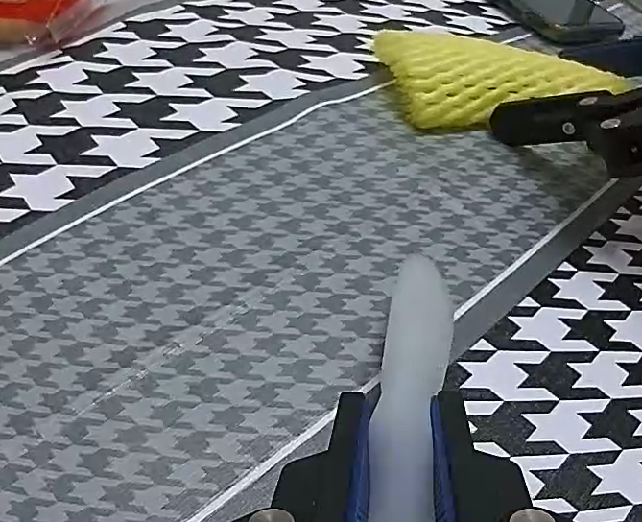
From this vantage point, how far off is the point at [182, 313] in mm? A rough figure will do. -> around 165 millimetres
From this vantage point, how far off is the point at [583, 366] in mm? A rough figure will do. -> around 161 millimetres
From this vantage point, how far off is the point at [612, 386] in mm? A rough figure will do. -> around 156 millimetres
